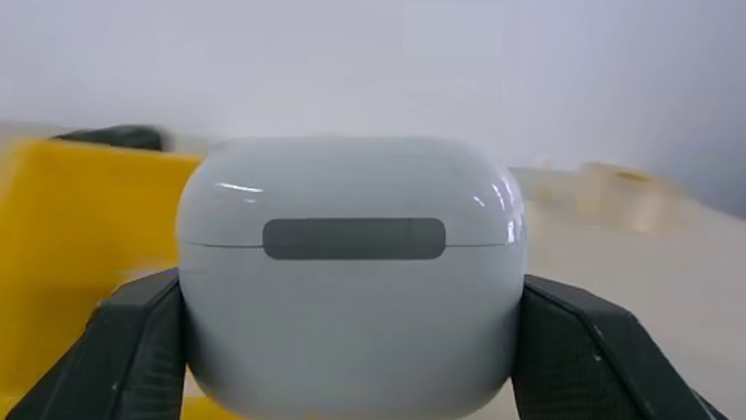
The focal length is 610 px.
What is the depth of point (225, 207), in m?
0.086
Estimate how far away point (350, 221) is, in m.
0.084
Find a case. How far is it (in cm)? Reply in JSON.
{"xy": [354, 273], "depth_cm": 8.6}
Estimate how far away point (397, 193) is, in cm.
8.4
